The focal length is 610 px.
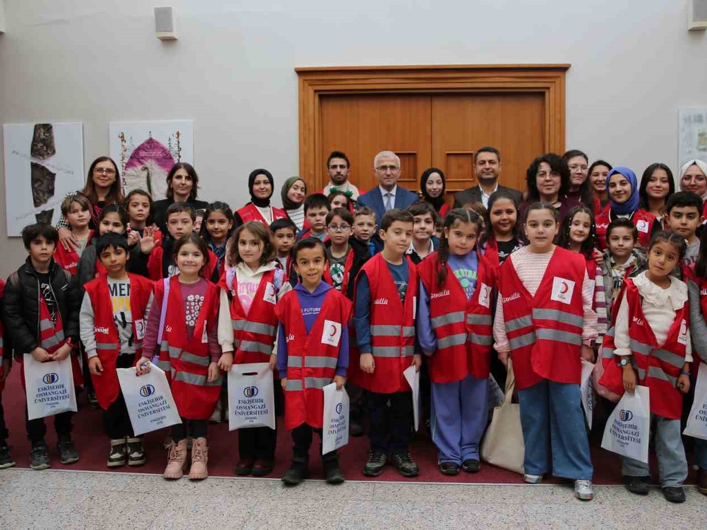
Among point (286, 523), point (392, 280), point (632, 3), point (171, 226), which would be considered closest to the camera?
point (286, 523)

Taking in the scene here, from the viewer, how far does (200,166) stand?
5.72m

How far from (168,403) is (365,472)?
110 centimetres

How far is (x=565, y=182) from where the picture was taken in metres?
3.85

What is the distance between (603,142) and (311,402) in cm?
385

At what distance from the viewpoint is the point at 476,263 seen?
10.7ft

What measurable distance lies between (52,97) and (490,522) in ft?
17.8

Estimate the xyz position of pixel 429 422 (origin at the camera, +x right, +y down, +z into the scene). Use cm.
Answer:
(45, 92, 356)

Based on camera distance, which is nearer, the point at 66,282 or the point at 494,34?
the point at 66,282

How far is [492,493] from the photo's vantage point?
2.95 m

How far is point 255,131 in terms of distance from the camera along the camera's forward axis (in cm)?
564

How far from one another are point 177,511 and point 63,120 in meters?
4.39

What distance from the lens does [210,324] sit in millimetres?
3228

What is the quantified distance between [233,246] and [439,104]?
300cm

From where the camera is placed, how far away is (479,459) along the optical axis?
11.0ft

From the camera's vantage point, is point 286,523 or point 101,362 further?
point 101,362

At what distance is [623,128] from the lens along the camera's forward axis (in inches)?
212

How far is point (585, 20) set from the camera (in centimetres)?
534

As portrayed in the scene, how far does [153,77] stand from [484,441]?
444 cm

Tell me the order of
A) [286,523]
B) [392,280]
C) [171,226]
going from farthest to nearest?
[171,226]
[392,280]
[286,523]

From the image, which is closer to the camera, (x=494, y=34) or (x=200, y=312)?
(x=200, y=312)

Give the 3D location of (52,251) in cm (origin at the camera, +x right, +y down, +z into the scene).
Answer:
(-167, -7, 339)

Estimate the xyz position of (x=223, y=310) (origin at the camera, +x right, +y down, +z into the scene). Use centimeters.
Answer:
(-69, 24, 324)
